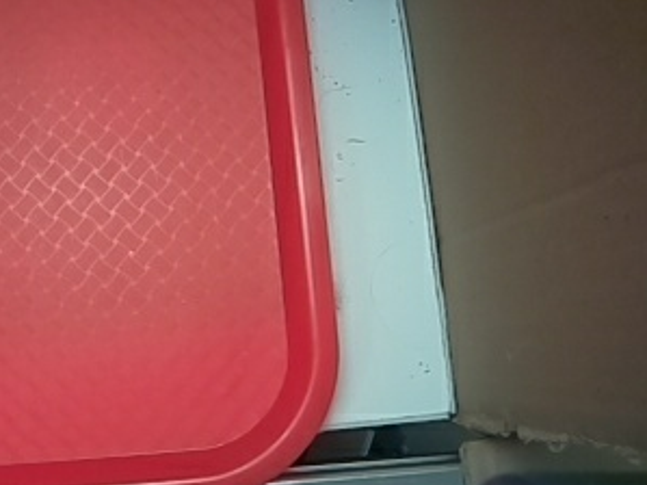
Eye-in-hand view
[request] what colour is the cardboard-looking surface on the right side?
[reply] It's brown.
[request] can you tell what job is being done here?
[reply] Not for certain, no action is visible, but it may be about handling the tray.
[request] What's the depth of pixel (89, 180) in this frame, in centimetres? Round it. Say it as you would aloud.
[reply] twenty-eight centimetres
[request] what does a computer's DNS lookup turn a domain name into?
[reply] An IP address
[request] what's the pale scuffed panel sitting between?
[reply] It's between the tray on the left and the brown cardboard-like surface on the right.
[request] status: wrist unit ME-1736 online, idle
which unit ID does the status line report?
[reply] The status line reports unit ME-1736.
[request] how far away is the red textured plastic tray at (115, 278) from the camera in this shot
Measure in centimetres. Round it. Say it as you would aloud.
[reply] twenty-eight centimetres
